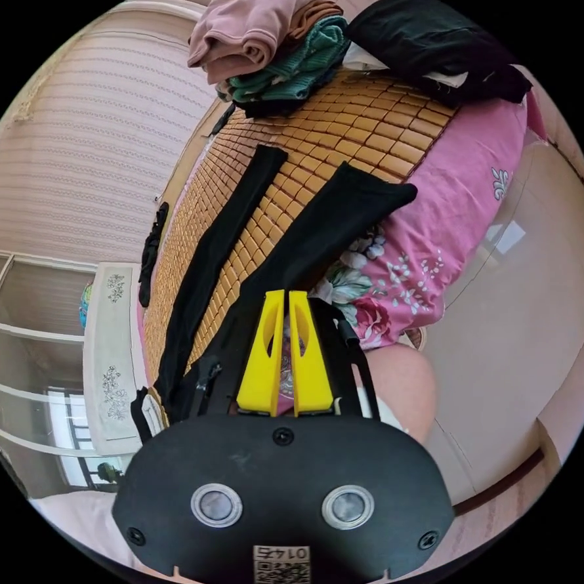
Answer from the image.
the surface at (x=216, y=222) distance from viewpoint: 32.7 cm.
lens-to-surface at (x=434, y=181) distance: 11.7 cm.
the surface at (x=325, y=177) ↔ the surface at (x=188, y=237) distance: 46.2 cm.
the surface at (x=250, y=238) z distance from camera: 27.0 cm.
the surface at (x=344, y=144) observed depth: 17.4 cm.
